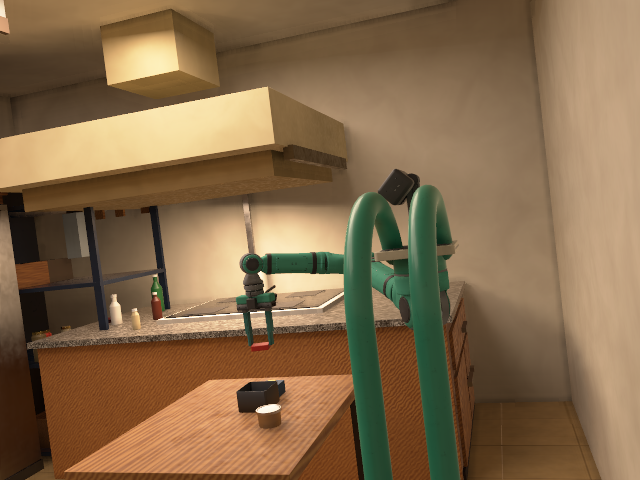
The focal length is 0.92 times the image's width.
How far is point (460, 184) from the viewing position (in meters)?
4.405

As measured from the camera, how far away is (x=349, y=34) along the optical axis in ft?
14.987

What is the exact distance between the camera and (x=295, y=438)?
6.088 ft

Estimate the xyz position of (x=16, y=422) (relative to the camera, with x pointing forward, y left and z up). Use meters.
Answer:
(4.036, 2.075, -1.248)

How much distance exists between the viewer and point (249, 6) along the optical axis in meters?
3.962

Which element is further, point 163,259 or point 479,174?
point 163,259

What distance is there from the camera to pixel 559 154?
3.387 m

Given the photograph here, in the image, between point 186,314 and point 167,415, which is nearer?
point 167,415

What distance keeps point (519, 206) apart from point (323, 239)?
4.954 feet

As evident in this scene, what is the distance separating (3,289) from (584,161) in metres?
3.698

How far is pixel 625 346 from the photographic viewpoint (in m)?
2.038

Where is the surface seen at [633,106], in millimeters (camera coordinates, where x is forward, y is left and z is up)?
(1565, -831, 354)

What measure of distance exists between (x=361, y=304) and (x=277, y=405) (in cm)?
95.7

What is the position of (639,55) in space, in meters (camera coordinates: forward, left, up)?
(1.451, -0.785, 0.453)

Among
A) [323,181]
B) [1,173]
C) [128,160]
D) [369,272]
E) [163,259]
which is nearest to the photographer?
[369,272]

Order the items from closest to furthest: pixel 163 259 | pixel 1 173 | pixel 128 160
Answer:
pixel 128 160 < pixel 1 173 < pixel 163 259

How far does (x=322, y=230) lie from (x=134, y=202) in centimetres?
145.8

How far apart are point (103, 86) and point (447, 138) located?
3.042m

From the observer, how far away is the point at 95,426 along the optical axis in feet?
12.659

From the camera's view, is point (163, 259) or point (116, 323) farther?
point (163, 259)

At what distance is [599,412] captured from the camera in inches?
113.64

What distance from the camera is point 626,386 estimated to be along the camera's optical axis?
6.893 feet

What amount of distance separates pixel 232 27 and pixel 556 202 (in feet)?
8.515
